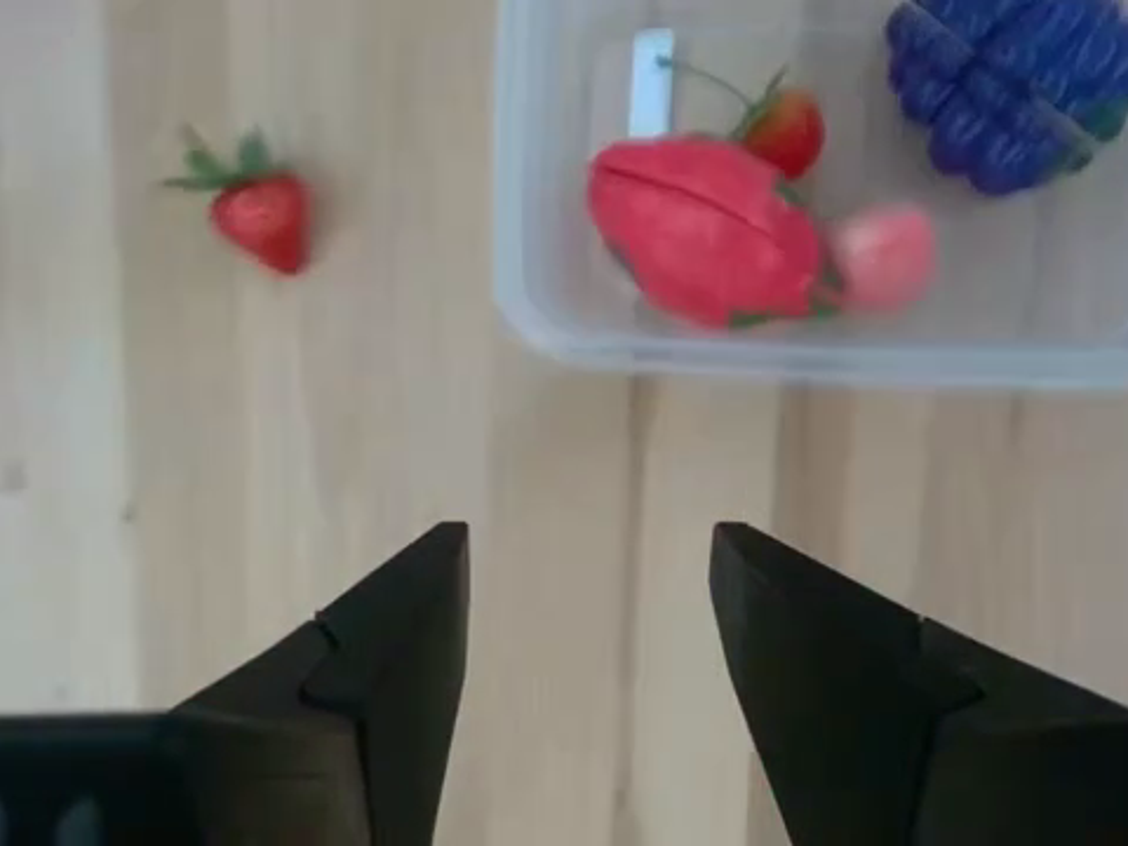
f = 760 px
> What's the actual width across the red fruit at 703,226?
2 inches
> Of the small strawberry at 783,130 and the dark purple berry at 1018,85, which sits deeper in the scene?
the small strawberry
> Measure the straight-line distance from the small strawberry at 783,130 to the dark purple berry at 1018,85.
2 inches
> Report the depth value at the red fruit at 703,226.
8 inches
